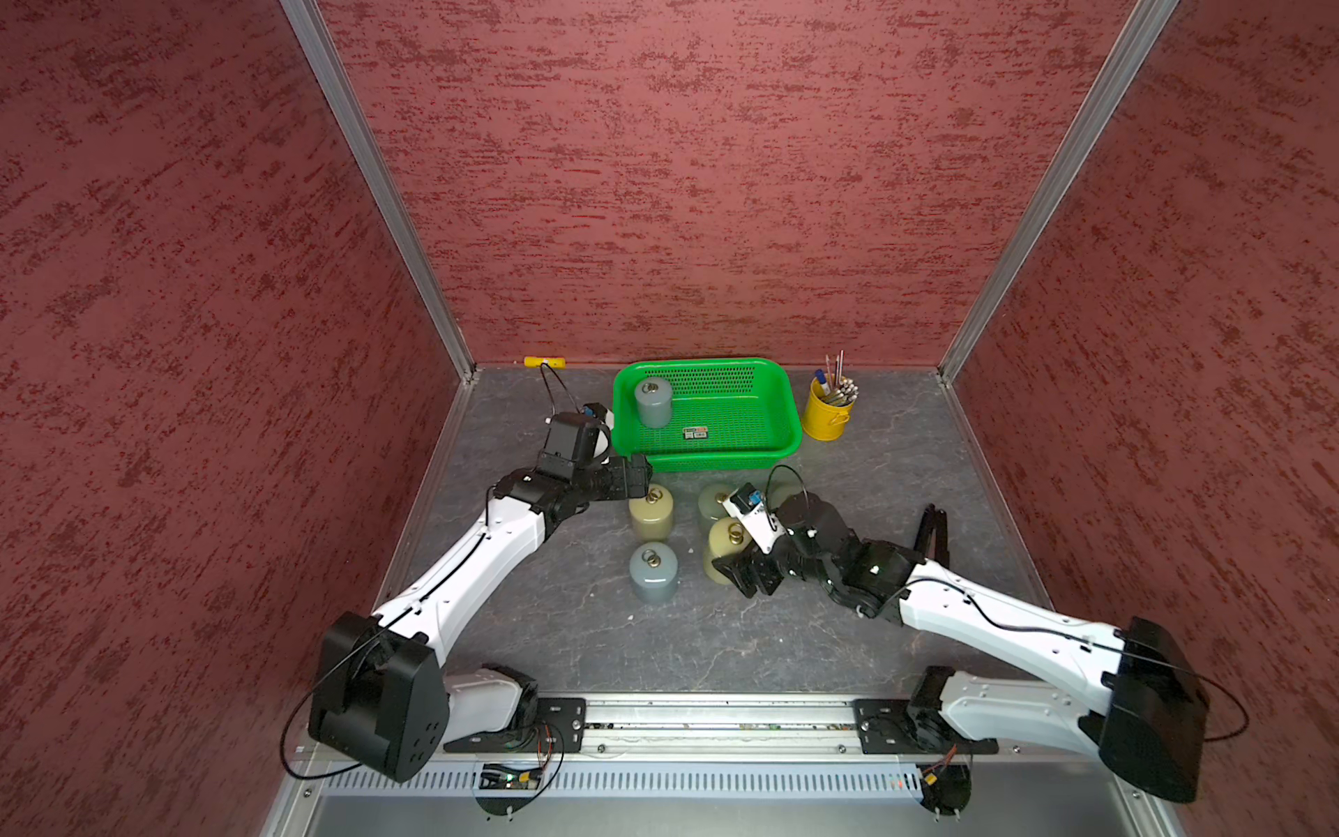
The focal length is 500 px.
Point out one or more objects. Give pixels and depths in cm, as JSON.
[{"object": "green plastic basket", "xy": [729, 414], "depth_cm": 114.4}, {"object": "yellow metal pencil bucket", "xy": [825, 420], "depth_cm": 104.8}]
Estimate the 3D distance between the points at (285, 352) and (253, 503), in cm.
20.8
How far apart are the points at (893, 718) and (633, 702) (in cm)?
39.2
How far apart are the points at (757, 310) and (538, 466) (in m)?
0.676
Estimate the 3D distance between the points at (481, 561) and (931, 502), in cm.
84.7
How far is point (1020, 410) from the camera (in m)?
1.017
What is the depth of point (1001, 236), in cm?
100.3
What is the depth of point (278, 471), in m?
0.695
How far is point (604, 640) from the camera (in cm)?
84.0
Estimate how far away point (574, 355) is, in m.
1.249
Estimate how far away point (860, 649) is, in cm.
83.2
